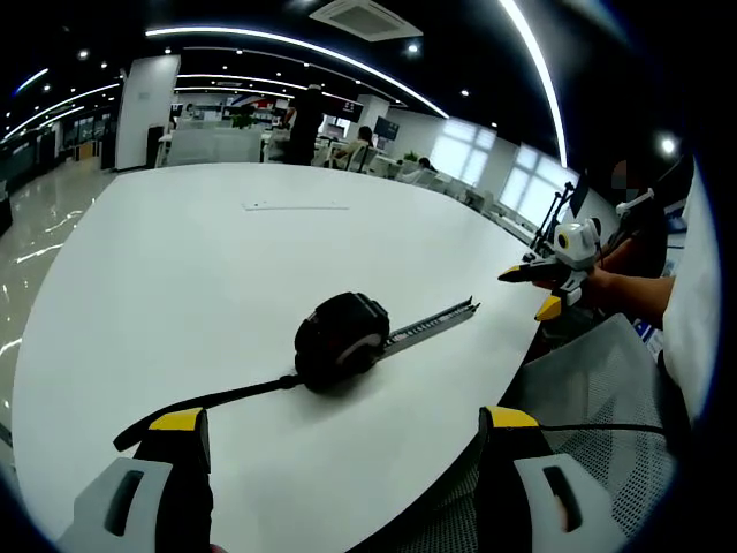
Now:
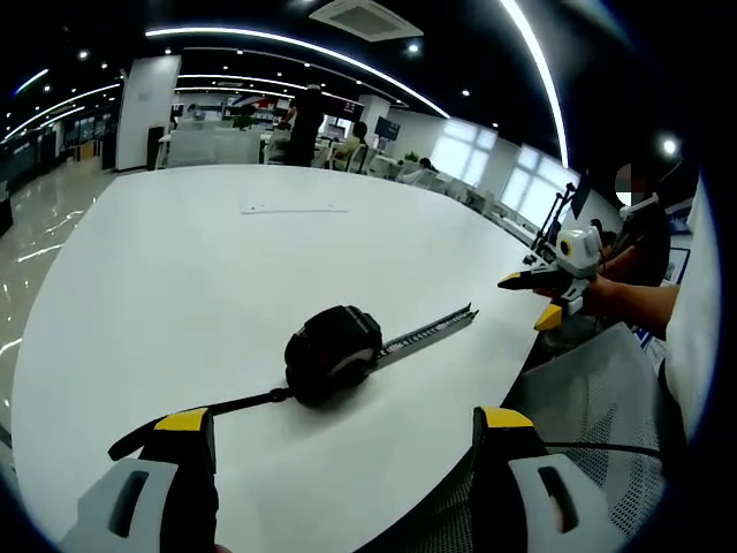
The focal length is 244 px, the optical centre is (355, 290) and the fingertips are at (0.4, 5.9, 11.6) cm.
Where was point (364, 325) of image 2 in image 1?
[373, 310]
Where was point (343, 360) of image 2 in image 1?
[352, 345]
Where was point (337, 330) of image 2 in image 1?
[347, 315]
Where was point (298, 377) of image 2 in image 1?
[307, 363]
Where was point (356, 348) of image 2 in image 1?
[365, 333]
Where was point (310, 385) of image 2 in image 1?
[319, 372]
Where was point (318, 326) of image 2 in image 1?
[328, 312]
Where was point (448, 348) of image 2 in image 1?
[451, 339]
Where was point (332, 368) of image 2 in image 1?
[340, 353]
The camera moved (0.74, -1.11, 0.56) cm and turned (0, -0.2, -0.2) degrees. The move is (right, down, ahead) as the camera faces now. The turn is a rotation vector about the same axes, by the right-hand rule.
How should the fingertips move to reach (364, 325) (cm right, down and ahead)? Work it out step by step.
In image 1: (373, 310)
Lens distortion: small
With the camera's turn undone = (373, 310) rotated by (0, 0.2, 0.2) degrees = (374, 310)
Shift in y = 310 - 325 = -15 px
Pixels from centre = 310 - 290 = 20 px
Depth = (focal length * move down - pixels from centre * move ahead) / shift = (244 * (-1.11) - 20 * 0.56) / (-15) = (-270.84 - 11.2) / (-15) = -282.04 / (-15) = 18.8 cm
Right of the camera = (x - centre x) * depth / focal length = (364 - 355) * 18.8 / 244 = 0.7 cm
Down from the camera = (y - centre y) * depth / focal length = (325 - 290) * 18.8 / 244 = 2.7 cm
From the fingertips = (right, down, depth) - fingertips = (0.7, 2.7, 18.8) - (0.4, 5.9, 11.6) = (0.3, -3.2, 7.2) cm
Would closing now pinch that exact spot? no
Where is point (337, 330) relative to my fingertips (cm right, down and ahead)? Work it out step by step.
In image 1: (347, 315)
Lens distortion: small
With the camera's turn undone = (347, 315) rotated by (0, 0.2, 0.2) degrees = (348, 315)
Shift in y = 315 - 330 = -15 px
Pixels from centre = 315 - 290 = 25 px
Depth = (focal length * move down - pixels from centre * move ahead) / shift = (244 * (-1.11) - 25 * 0.56) / (-15) = (-270.84 - 14) / (-15) = -284.84 / (-15) = 19.0 cm
Right of the camera = (x - centre x) * depth / focal length = (337 - 355) * 19.0 / 244 = -1.4 cm
Down from the camera = (y - centre y) * depth / focal length = (330 - 290) * 19.0 / 244 = 3.1 cm
From the fingertips = (right, down, depth) - fingertips = (-1.4, 3.1, 19.0) - (0.4, 5.9, 11.6) = (-1.8, -2.8, 7.4) cm
Would closing now pinch that exact spot? no
